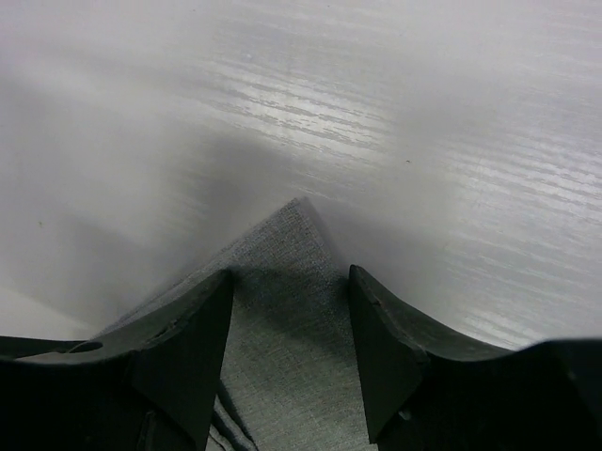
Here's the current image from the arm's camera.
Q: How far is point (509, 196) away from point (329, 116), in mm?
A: The distance is about 70 millimeters.
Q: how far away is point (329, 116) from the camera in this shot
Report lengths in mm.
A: Roughly 138 millimeters from the viewpoint.
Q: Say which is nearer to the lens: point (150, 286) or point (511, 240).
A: It looks like point (511, 240) is nearer.
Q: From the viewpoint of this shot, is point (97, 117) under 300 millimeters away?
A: Yes
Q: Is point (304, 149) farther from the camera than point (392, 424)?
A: Yes
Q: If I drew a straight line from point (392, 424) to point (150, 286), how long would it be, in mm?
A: That's roughly 139 millimeters.
